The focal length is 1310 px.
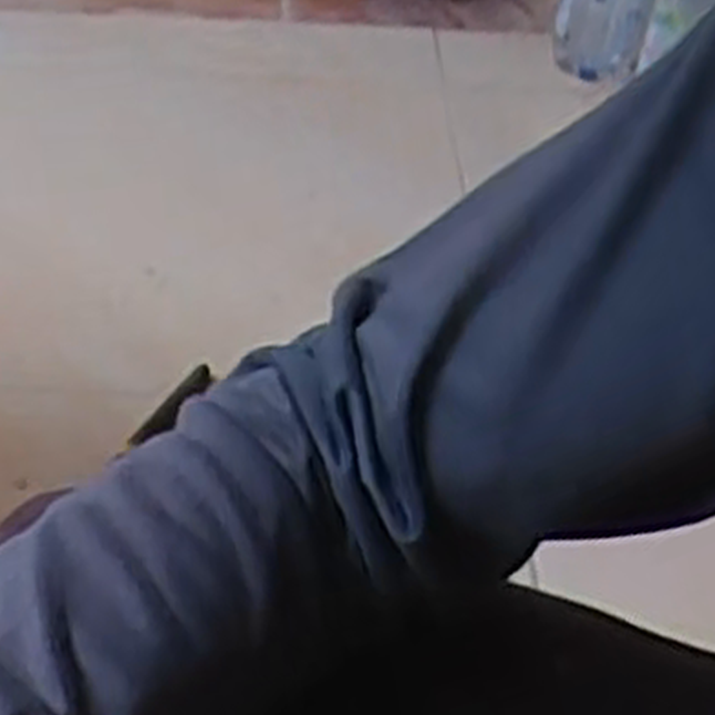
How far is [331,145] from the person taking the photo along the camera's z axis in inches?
54.76

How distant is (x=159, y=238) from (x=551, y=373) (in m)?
0.979

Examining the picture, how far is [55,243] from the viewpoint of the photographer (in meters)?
1.150

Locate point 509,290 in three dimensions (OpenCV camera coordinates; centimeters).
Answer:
(3.5, -1.5, 31.6)

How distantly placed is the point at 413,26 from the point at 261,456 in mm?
1188

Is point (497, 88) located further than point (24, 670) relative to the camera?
Yes

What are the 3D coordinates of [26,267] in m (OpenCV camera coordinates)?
(-0.288, -0.078, 1.125)

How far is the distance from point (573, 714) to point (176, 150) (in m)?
0.962

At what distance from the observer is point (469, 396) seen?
0.315 m

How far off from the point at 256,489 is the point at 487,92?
1.248 m

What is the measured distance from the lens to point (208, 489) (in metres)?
0.318

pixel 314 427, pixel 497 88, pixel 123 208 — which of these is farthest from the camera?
pixel 497 88

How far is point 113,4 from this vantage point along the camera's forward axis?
5.155 ft

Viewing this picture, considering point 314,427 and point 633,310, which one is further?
point 314,427

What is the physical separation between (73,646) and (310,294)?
3.592 feet

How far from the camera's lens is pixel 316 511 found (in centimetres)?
33.5

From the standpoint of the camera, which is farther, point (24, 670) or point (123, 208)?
point (123, 208)

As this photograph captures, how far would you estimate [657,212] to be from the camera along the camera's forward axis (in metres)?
0.300

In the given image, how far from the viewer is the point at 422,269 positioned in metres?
0.367

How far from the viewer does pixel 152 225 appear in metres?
1.253

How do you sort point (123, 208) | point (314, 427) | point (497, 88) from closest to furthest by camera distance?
point (314, 427) < point (123, 208) < point (497, 88)

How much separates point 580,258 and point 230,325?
1.005 metres

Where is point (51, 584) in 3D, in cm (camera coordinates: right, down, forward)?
(-7.1, 5.3, 29.7)
